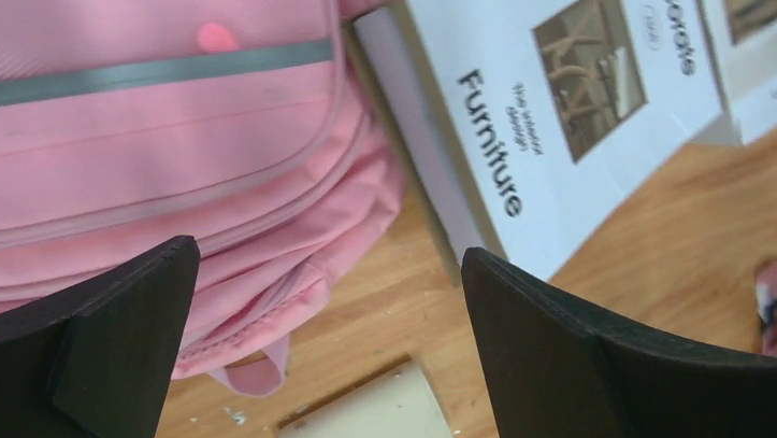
[request] Distance from the jaw tips to the backpack at (81,146) along the approach axis, in inches? Return JSON.
[reply] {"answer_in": 2.0}
[request] Find the furniture book and give the pixel. Return JSON.
[reply] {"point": [554, 115]}
